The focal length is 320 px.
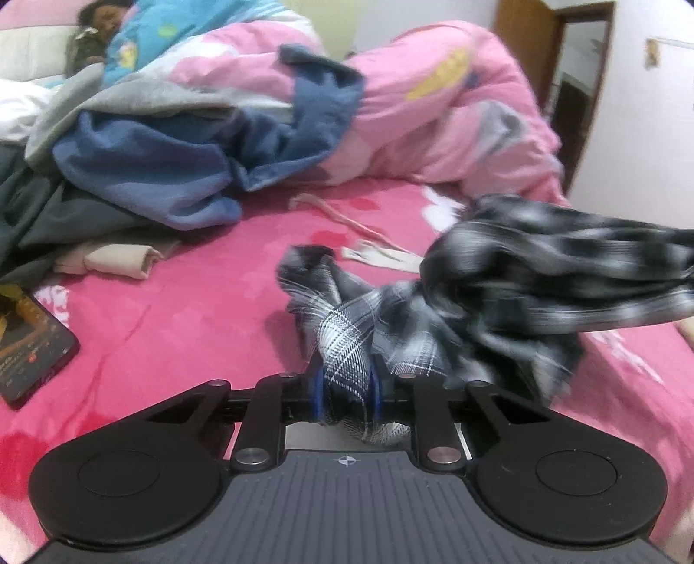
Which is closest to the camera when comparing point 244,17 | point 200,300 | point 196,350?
point 196,350

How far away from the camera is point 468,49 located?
1.691ft

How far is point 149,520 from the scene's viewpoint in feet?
0.122

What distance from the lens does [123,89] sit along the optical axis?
192 millimetres

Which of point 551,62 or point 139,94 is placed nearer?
point 139,94

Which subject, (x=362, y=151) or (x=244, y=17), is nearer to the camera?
(x=362, y=151)

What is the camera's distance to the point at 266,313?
24.6cm

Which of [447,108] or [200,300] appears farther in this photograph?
[447,108]

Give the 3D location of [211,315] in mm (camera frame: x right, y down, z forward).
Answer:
(-103, 22, 230)

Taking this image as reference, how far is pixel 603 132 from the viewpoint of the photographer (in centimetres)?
141.2

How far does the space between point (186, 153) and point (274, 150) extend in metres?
0.155

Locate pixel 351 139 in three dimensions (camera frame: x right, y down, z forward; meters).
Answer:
(0.004, -0.207, 0.429)

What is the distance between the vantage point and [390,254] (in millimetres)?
373

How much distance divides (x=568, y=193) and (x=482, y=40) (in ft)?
5.504

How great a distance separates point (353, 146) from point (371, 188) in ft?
0.387

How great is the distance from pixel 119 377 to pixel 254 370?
89 millimetres

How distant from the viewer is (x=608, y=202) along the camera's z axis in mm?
1434

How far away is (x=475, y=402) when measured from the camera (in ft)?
0.274

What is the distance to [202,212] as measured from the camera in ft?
0.966

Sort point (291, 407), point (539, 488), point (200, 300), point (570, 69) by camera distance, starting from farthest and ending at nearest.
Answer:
point (570, 69) > point (200, 300) > point (291, 407) > point (539, 488)

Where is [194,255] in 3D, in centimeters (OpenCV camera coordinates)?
(-15.1, -3.0, 29.1)

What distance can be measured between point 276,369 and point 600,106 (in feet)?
7.949

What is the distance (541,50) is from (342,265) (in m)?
2.876
